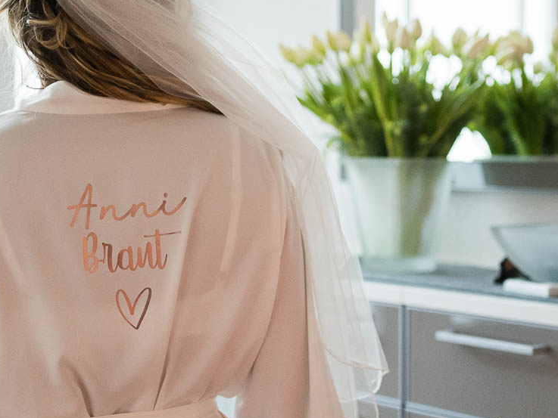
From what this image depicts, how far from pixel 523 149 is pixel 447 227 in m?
0.29

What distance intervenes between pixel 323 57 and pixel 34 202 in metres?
1.28

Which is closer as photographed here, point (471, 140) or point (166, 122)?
point (166, 122)

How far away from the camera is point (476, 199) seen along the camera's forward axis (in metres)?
2.53

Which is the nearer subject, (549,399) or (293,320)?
(293,320)

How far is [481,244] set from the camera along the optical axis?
8.29ft

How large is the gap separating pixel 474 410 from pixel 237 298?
2.51ft

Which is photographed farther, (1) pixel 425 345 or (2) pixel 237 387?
(1) pixel 425 345

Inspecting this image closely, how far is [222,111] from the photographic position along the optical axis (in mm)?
1426

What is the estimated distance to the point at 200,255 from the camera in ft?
4.48

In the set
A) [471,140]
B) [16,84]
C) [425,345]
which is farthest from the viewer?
[471,140]

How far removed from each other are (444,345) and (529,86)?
63 centimetres

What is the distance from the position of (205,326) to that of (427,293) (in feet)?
2.60

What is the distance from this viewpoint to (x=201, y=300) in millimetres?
1372

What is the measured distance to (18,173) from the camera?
4.32 ft

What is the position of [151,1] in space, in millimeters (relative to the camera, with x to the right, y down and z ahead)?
(-149, -245, 1393)

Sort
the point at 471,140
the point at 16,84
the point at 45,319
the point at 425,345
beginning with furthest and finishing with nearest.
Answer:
the point at 471,140
the point at 425,345
the point at 16,84
the point at 45,319

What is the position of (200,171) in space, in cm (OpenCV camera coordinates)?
(-9, -4, 136)

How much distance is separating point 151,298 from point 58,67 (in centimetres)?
30

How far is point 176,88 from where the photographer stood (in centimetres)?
140

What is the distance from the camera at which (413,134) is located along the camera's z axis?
2373 mm

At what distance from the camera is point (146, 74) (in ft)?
4.56

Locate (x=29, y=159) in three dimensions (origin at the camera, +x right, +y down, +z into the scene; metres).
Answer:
(-0.28, -0.06, 1.32)
